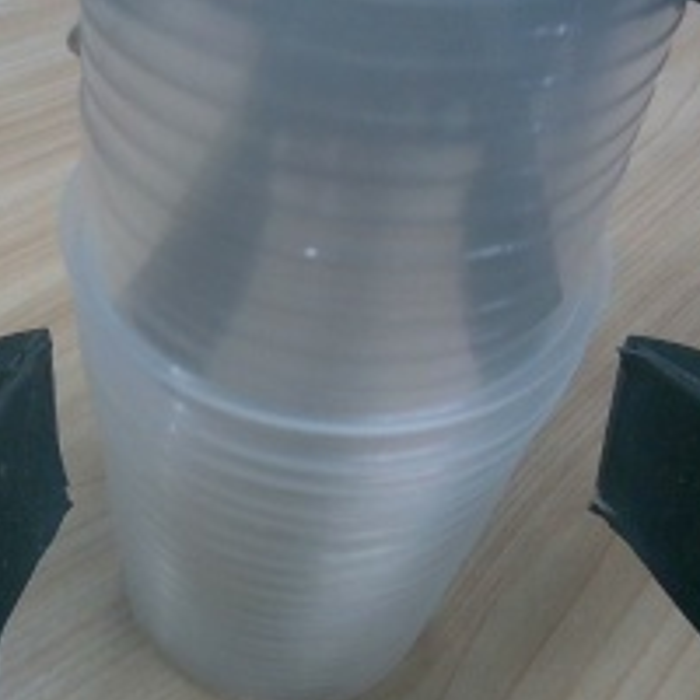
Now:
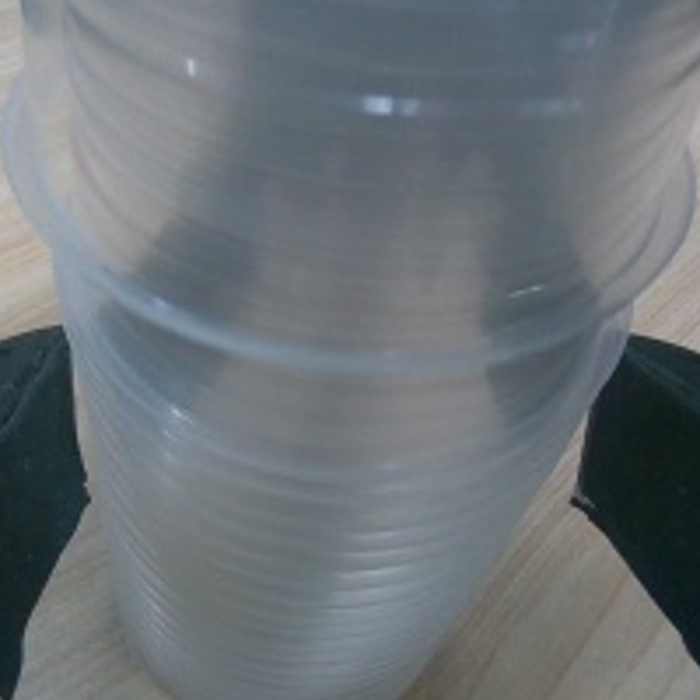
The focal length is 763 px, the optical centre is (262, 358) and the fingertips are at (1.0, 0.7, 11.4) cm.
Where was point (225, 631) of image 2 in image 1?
[227, 603]
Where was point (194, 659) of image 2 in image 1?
[195, 635]
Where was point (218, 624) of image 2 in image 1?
[221, 597]
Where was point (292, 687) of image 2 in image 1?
[289, 661]
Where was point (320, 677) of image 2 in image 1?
[316, 650]
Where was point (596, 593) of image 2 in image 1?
[579, 564]
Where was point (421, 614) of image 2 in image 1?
[413, 588]
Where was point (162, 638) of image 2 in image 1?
[166, 615]
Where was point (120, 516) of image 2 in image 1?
[124, 501]
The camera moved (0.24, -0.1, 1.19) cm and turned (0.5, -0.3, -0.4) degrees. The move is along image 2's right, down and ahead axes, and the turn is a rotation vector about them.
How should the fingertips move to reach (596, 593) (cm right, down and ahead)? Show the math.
Match in image 1: (579, 564)
Lens distortion: small
Corrected for the turn = (579, 564) rotated by (-0.5, 0.3, 0.4) degrees = (583, 574)
Disparity in y = 574 − 593 = -19 px
Pixels from centre = 574 − 358 = 216 px
Depth = (focal length × move down − pixels from centre × move ahead) ÷ disparity = (763 × (-0.1) − 216 × 1.19) ÷ (-19) = (-76.3 − 257.04) ÷ (-19) = -333.34 ÷ (-19) = 17.5 cm
Right of the camera = (x − centre x) × depth ÷ focal length = (596 − 262) × 17.5 ÷ 763 = 7.7 cm
Down from the camera = (y − centre y) × depth ÷ focal length = (593 − 358) × 17.5 ÷ 763 = 5.4 cm
From the fingertips = (right, down, depth) − fingertips = (7.7, 5.4, 17.5) − (1.0, 0.7, 11.4) = (6.7, 4.7, 6.1) cm
Between the fingers? no
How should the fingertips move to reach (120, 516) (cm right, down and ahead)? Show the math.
Match in image 1: (124, 501)
Lens distortion: small
Corrected for the turn = (124, 501) rotated by (-0.5, 0.3, 0.4) degrees = (127, 507)
Disparity in y = 507 − 516 = -9 px, too small to triangulate
Estimated depth ≈ 10.0 cm
Right of the camera = (x − centre x) × depth ÷ focal length = (120 − 262) × 10.0 ÷ 763 = -1.9 cm
Down from the camera = (y − centre y) × depth ÷ focal length = (516 − 358) × 10.0 ÷ 763 = 2.1 cm
From the fingertips = (right, down, depth) − fingertips = (-1.9, 2.1, 10.0) − (1.0, 0.7, 11.4) = (-2.9, 1.4, -1.4) cm
Between the fingers? maybe
